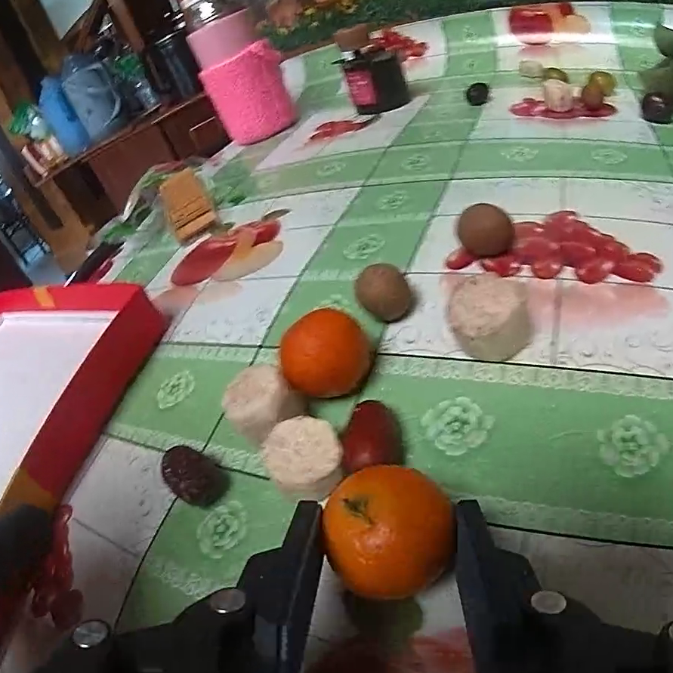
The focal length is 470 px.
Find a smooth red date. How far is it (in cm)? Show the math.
Pixel: (371, 435)
Endpoints: (339, 439), (402, 432)
Apparent span = √((402 - 339)² + (439 - 432)²) = 63 px
Actual span ≈ 2.0 cm
Distance from the camera = focal length · actual span / apparent span = 470 · 2.0 / 63 = 14.9 cm
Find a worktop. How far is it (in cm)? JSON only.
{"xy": [653, 369], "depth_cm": 14.1}
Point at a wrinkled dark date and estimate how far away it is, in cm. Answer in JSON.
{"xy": [193, 476], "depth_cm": 15.1}
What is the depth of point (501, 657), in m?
0.067
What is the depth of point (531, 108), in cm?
30.7
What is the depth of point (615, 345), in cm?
15.2
